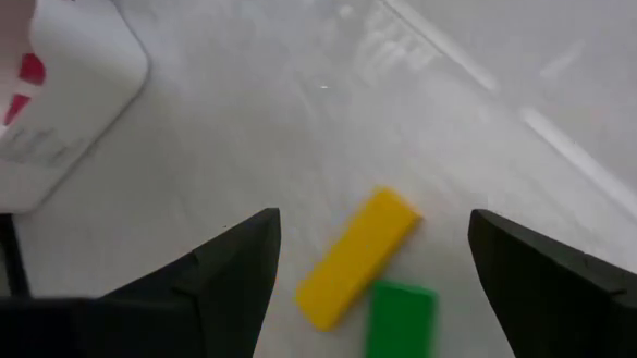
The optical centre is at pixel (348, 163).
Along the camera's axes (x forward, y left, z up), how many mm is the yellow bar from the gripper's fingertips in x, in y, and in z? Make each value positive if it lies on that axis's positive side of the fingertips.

(68, 4, -28)

